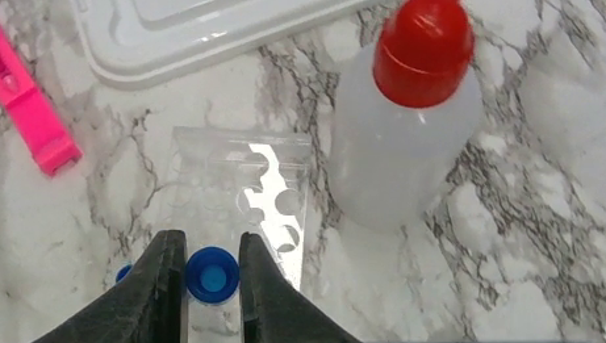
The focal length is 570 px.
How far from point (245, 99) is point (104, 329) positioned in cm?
27.9

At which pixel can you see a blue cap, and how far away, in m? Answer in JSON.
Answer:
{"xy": [210, 274], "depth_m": 0.126}

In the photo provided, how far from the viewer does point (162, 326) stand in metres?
0.089

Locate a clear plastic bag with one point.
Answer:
[242, 195]

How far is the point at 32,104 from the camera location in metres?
0.339

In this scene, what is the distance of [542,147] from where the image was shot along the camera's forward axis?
339mm

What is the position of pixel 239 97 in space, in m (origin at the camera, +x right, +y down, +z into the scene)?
(-0.040, -0.046, 0.352)

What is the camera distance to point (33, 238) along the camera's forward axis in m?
0.314

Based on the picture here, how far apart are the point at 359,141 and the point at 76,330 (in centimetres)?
17.9

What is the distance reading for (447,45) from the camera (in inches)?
7.69

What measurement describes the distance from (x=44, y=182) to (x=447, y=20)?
0.249 meters

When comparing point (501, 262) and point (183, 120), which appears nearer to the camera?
point (501, 262)

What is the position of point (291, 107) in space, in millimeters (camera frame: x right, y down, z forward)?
(-8, -39, 349)

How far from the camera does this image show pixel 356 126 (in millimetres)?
241

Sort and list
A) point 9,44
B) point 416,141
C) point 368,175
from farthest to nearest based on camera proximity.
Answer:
1. point 9,44
2. point 368,175
3. point 416,141

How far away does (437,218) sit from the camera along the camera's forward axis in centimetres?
32.1

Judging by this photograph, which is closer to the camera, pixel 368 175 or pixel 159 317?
pixel 159 317

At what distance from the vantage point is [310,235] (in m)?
0.316

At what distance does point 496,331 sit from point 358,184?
0.340 ft
